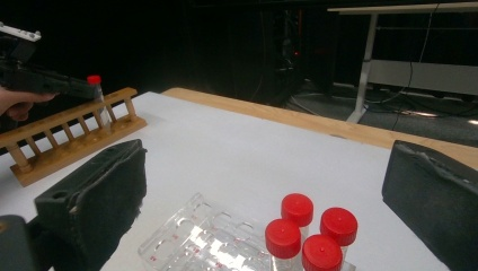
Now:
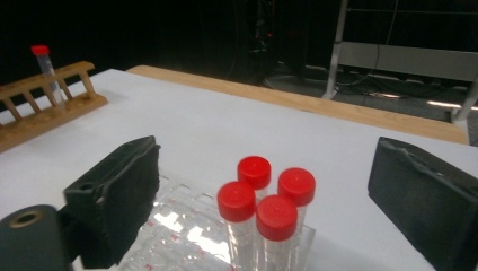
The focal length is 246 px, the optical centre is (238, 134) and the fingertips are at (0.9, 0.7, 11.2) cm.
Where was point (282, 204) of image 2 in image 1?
[327, 245]
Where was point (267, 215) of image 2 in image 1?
[314, 255]
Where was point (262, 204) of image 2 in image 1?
[307, 243]
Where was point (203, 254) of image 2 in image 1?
out of view
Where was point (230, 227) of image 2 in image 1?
[275, 261]
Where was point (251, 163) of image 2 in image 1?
[295, 201]
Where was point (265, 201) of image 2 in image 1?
[311, 240]
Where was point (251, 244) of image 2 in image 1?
out of view
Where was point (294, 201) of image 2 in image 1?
[338, 241]
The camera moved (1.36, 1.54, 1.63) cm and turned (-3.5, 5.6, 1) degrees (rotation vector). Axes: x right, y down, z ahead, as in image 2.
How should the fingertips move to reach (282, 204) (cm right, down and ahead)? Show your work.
Same point in image 1: (327, 245)
Lens distortion: small
With the camera's turn undone = (327, 245) rotated by (3.5, -5.6, -1) degrees = (301, 223)
Parallax in x = 301 - 282 = 19 px
Pixels from centre = 301 - 238 = 63 px
Depth = (focal length * move right - pixels from centre * move ahead) / parallax = (246 * 1.36 - 63 * 1.63) / 19 = (334.56 - 102.69) / 19 = 231.87 / 19 = 12.2 cm
Right of the camera = (x - centre x) * depth / focal length = (282 - 238) * 12.2 / 246 = 2.2 cm
Down from the camera = (y - centre y) * depth / focal length = (204 - 134) * 12.2 / 246 = 3.5 cm
Offset = (right, down, depth) - fingertips = (2.2, 3.5, 12.2) - (0.9, 0.7, 11.2) = (1.3, 2.8, 1.0) cm
If I closed now, would that point be between the fingertips? no
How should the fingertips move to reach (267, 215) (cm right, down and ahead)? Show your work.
Same point in image 1: (314, 255)
Lens distortion: small
With the camera's turn undone = (314, 255) rotated by (3.5, -5.6, -1) degrees = (289, 233)
Parallax in x = 289 - 267 = 22 px
Pixels from centre = 289 - 238 = 51 px
Depth = (focal length * move right - pixels from centre * move ahead) / parallax = (246 * 1.36 - 51 * 1.63) / 22 = (334.56 - 83.13) / 22 = 251.43 / 22 = 11.4 cm
Right of the camera = (x - centre x) * depth / focal length = (267 - 238) * 11.4 / 246 = 1.3 cm
Down from the camera = (y - centre y) * depth / focal length = (215 - 134) * 11.4 / 246 = 3.8 cm
Offset = (right, down, depth) - fingertips = (1.3, 3.8, 11.4) - (0.9, 0.7, 11.2) = (0.4, 3.1, 0.2) cm
If I closed now, would that point be between the fingertips? no
